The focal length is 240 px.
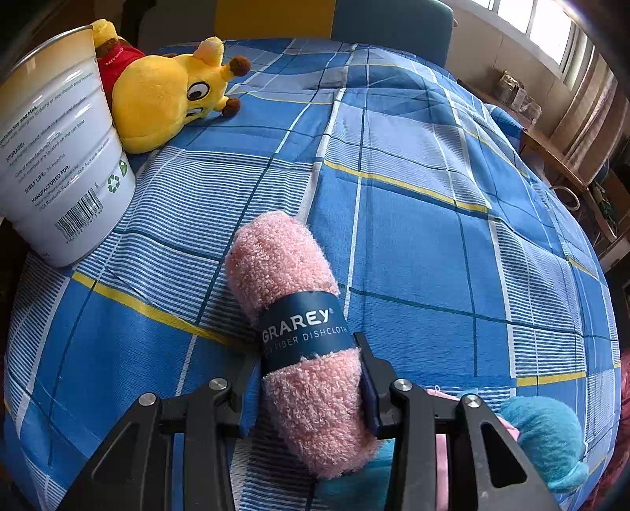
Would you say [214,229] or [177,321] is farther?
[214,229]

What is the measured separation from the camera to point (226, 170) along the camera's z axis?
17.8 cm

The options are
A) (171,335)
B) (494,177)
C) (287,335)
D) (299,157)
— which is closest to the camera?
(287,335)

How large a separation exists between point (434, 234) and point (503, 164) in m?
0.23

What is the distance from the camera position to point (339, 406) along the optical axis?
7.6cm

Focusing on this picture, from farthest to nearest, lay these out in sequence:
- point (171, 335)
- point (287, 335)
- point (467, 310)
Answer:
point (467, 310)
point (171, 335)
point (287, 335)

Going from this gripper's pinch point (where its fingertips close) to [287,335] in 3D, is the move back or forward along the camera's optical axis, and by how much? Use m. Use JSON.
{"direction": "back", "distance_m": 0.040}

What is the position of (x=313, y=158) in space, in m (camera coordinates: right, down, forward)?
(0.003, -0.099, 0.191)

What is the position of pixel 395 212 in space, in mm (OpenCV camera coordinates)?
(65, -47, 171)

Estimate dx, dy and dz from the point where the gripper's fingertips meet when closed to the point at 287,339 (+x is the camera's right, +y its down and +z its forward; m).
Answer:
(-0.010, -0.012, -0.040)

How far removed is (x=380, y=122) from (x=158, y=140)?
24.7cm

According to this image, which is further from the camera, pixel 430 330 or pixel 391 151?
pixel 391 151

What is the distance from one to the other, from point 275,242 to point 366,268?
0.210 ft

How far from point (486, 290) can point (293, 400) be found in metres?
0.16

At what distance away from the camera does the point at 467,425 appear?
0.175 ft

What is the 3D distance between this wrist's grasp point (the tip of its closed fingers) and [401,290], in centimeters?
6.2

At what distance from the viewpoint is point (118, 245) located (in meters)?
0.14

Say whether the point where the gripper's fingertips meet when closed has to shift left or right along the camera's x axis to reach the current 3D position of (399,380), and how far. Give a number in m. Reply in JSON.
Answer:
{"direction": "right", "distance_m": 0.031}

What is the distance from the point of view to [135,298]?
119mm

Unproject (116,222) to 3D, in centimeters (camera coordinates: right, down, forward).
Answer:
(-15.2, -4.1, 14.2)

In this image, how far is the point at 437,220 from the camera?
172 mm

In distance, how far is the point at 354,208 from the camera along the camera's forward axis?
6.62 inches

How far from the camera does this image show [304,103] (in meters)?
0.26

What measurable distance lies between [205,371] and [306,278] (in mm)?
70

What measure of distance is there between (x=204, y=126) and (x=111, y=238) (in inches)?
6.24

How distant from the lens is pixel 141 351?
105 millimetres
